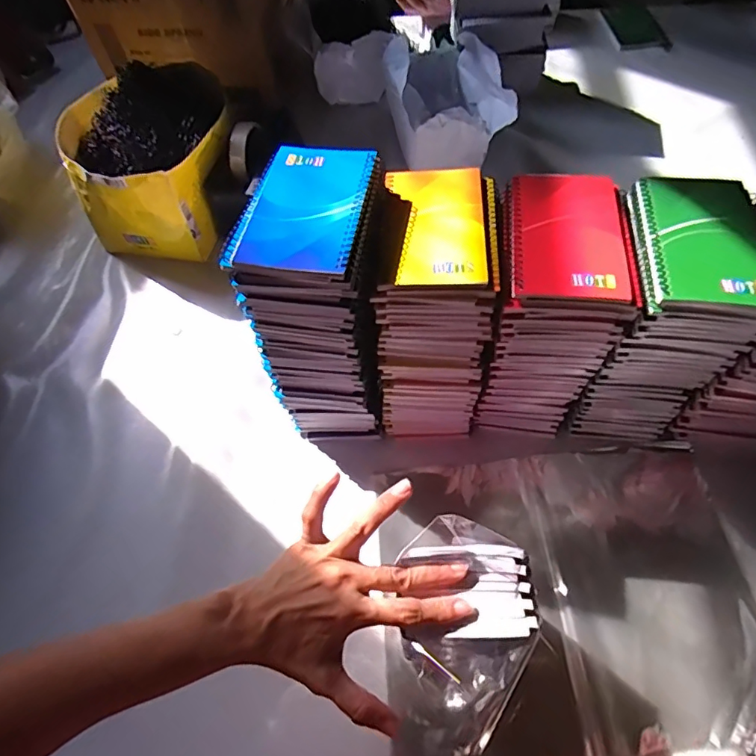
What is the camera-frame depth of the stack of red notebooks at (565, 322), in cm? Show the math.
Opposite edges: (581, 175), (547, 437)
True size parallel to the image plane ≈ 24.9 cm
Apparent size = sqrt((581 - 547)^2 + (437 - 175)^2) = 264 px
Focal length ≈ 510 px
Distance from the camera = focal length * true size / apparent size = 510 * 24.9 / 264 = 48.1 cm
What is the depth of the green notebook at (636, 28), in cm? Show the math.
Opposite edges: (600, 10), (671, 48)
True size parallel to the image plane ≈ 14.6 cm
Apparent size = sqrt((671 - 600)^2 + (48 - 10)^2) = 81 px
Distance from the camera = focal length * true size / apparent size = 510 * 14.6 / 81 = 91.9 cm
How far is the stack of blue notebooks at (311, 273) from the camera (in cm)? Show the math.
Opposite edges: (311, 146), (305, 437)
True size parallel to the image plane ≈ 27.8 cm
Apparent size = sqrt((311 - 305)^2 + (437 - 146)^2) = 291 px
Distance from the camera = focal length * true size / apparent size = 510 * 27.8 / 291 = 48.7 cm
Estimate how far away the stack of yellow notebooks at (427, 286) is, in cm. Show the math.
Opposite edges: (435, 170), (435, 436)
True size parallel to the image plane ≈ 25.5 cm
Apparent size = 436 - 170 = 266 px
Distance from the camera = focal length * true size / apparent size = 510 * 25.5 / 266 = 48.9 cm
